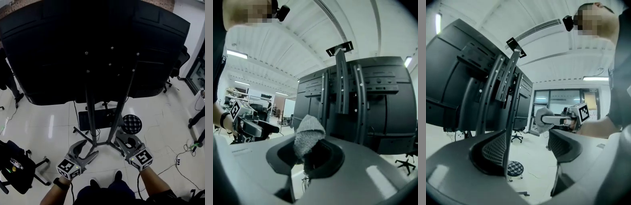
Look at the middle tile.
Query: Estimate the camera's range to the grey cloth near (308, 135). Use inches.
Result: 2.8
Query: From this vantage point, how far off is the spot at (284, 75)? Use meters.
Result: 2.538
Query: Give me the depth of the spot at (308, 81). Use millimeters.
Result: 698
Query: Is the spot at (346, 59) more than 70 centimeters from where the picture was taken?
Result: Yes
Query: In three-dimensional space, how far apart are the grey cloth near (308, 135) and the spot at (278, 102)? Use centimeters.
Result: 591.6
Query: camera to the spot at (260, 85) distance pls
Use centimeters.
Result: 362.8
